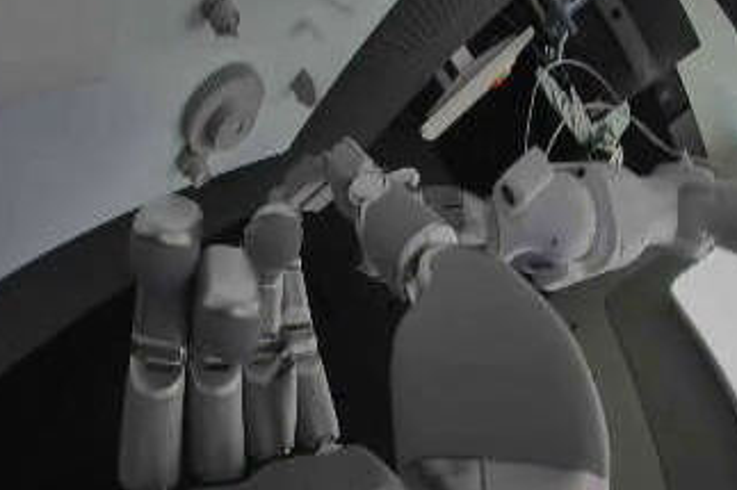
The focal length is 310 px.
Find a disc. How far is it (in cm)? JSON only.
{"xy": [222, 103], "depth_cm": 16.7}
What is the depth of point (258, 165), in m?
0.343
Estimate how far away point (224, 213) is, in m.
0.379
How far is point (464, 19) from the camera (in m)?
0.415
